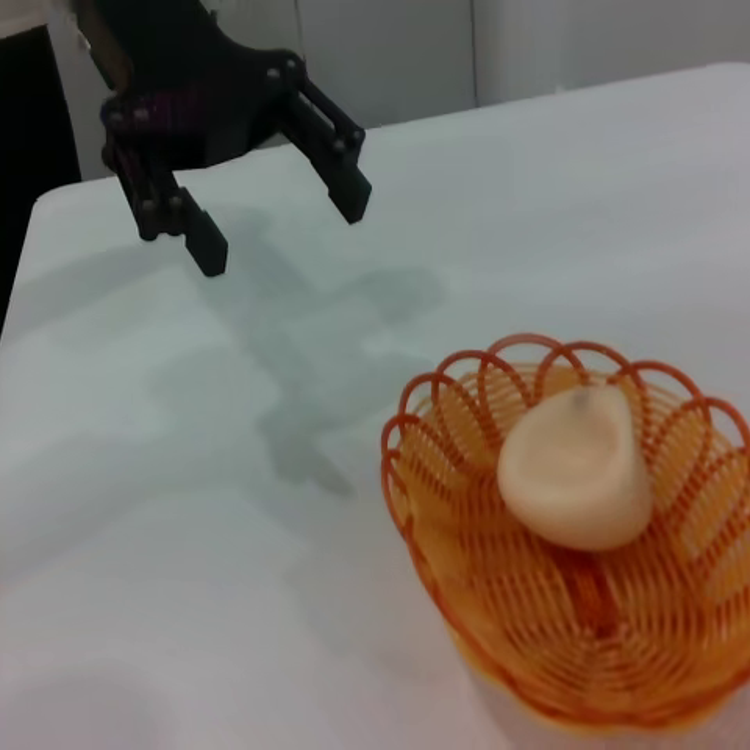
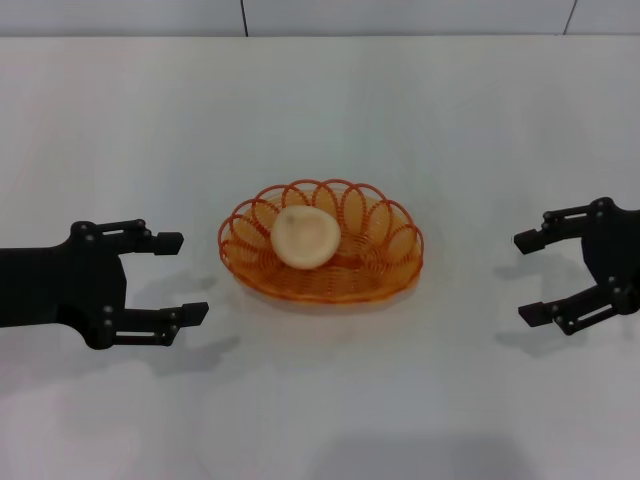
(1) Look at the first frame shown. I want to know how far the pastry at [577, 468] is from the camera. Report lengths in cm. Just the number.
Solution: 35.2
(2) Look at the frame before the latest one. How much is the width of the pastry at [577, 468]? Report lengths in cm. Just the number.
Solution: 5.4
